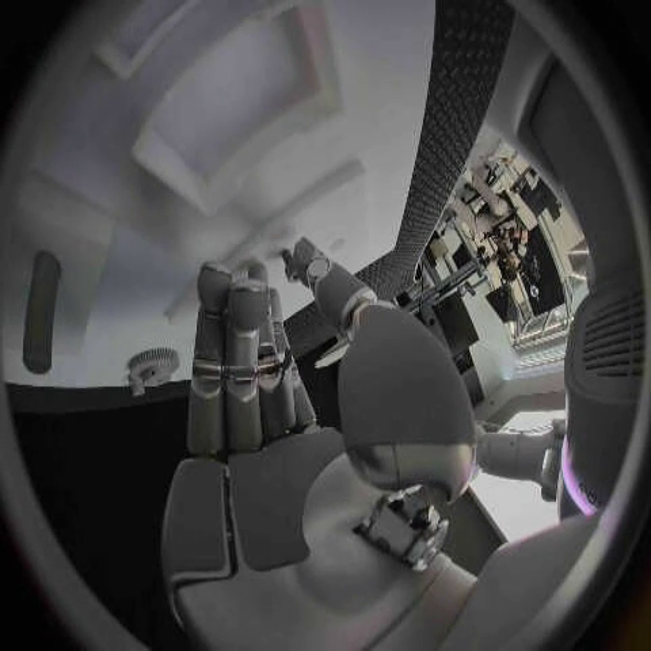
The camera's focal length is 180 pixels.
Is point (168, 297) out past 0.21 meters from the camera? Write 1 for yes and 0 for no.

0

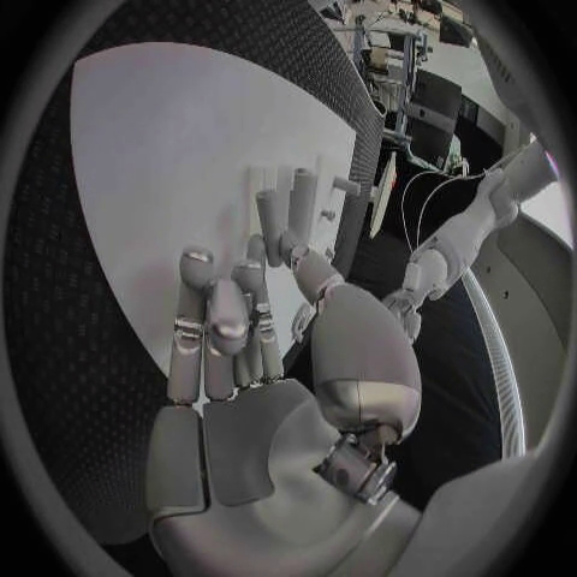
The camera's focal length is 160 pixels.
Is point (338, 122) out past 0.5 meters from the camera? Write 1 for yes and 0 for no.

0

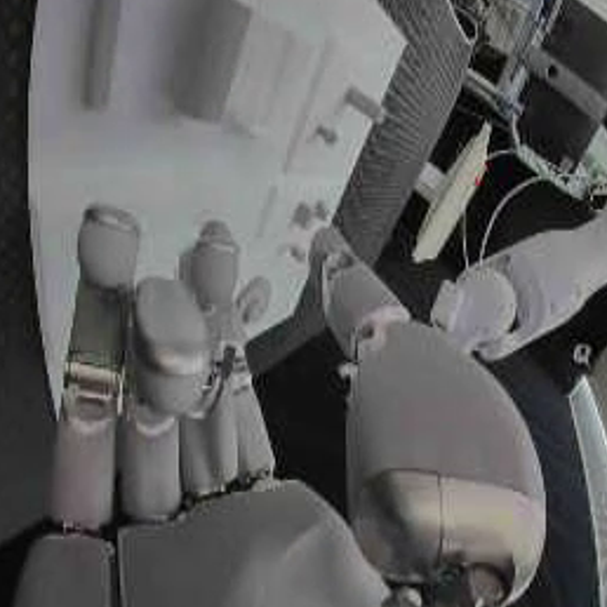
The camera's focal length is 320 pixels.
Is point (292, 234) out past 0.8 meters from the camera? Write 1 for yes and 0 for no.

0

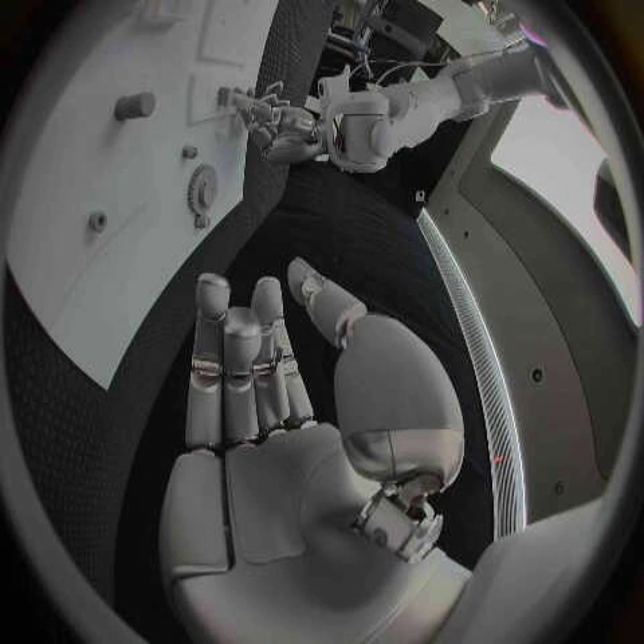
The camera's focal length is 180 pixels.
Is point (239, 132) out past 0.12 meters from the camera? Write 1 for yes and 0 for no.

1

